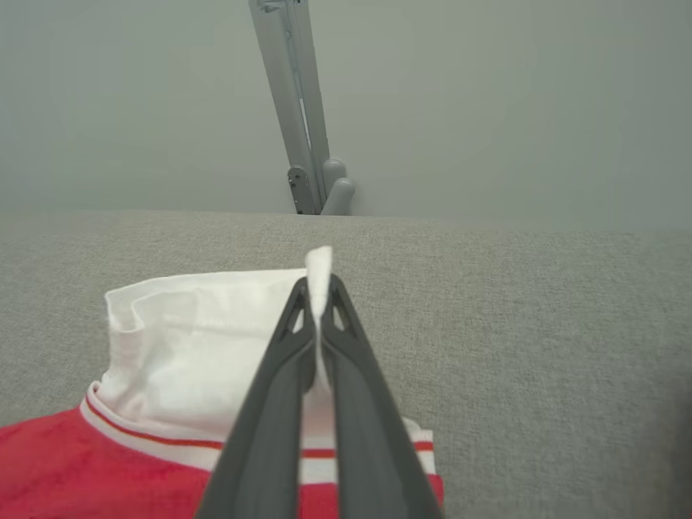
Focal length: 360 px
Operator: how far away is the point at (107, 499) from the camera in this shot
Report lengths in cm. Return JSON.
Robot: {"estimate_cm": 14}
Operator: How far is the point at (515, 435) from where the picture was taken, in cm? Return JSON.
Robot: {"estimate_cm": 17}
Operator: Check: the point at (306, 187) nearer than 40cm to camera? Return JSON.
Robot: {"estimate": false}
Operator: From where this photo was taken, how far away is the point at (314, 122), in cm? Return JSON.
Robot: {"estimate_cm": 57}
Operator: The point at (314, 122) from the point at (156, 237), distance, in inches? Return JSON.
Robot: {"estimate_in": 14}
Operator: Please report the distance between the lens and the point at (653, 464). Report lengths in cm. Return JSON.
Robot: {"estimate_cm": 16}
